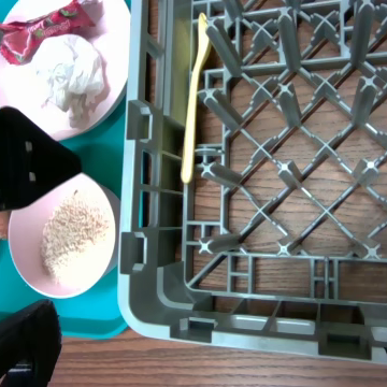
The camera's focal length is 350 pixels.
how about the red packet at [44, 26], up or down from the gripper axis in the gripper cam? Reply in plain English. Answer: I'd say up.
how about the crumpled white napkin at [72, 70], up or down from the gripper axis in the gripper cam? Reply in plain English. Answer: I'd say up.
how about the plate at [28, 79], up or down from the gripper axis in the gripper cam? Reply in plain English. Answer: I'd say up.
How far laterally do the gripper fingers have to travel to be aligned with the crumpled white napkin at [72, 70]? Give it in cm. No need to be exact. Reply in plain English. Answer: Approximately 15 centimetres left.
